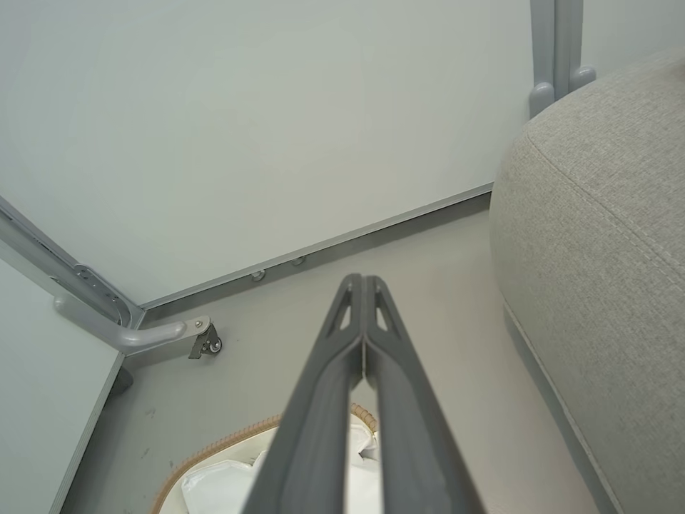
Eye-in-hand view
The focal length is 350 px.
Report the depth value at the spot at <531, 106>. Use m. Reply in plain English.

Around 0.577 m.

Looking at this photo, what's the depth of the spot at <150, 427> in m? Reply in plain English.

Maybe 0.684 m.

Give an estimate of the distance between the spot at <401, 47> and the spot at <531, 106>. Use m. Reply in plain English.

It comes to 0.246 m.

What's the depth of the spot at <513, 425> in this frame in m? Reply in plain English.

0.450 m.

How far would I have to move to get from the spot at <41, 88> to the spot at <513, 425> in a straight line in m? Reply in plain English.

approx 0.837 m

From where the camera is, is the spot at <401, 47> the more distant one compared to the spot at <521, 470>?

Yes

